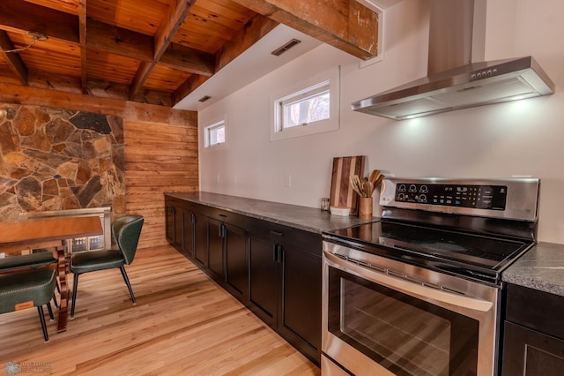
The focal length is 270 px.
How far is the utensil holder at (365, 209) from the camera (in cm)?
195.9
